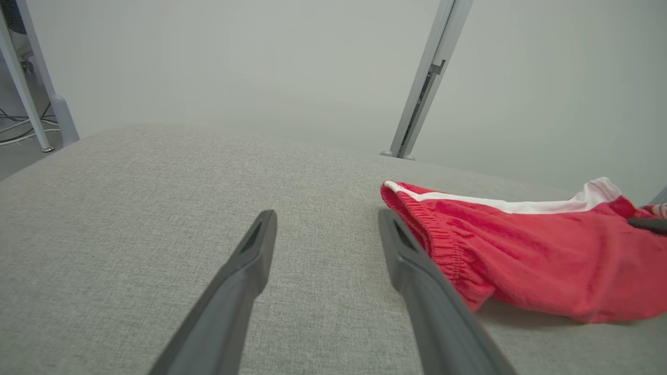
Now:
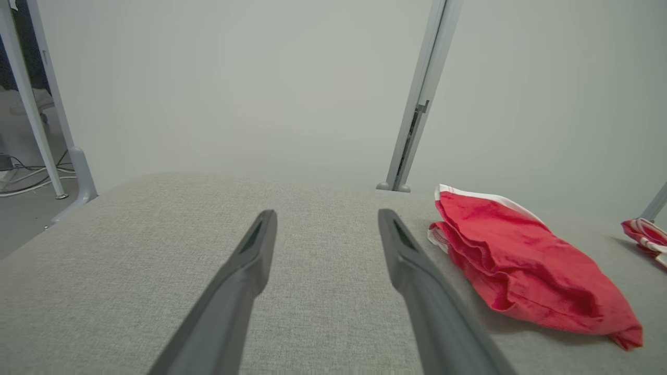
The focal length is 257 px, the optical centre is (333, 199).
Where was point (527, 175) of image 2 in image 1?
[539, 152]
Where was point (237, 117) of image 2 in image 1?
[231, 69]
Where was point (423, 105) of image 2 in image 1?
[438, 65]
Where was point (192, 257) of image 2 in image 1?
[162, 215]
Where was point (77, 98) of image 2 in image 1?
[56, 40]
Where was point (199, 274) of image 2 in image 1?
[167, 236]
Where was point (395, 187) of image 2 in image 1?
[399, 155]
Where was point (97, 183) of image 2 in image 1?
[80, 132]
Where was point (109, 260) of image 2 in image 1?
[64, 214]
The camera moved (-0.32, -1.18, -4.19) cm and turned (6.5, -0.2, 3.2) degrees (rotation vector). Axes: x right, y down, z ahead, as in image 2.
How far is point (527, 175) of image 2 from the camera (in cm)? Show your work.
Match in image 1: (539, 152)
Lens distortion: small
Corrected for the turn = (539, 152) rotated by (-6.5, 0.2, -3.2) degrees = (535, 170)
Parallax in x = 535 - 527 = 8 px, too small to triangulate
Depth by eye ~ 83.7 cm
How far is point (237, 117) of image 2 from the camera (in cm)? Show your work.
Match in image 1: (231, 69)
Lens distortion: small
Corrected for the turn = (231, 69) rotated by (-6.5, 0.2, -3.2) degrees = (231, 109)
Parallax in y = 109 - 117 = -8 px, too small to triangulate
Depth by eye ~ 73.6 cm
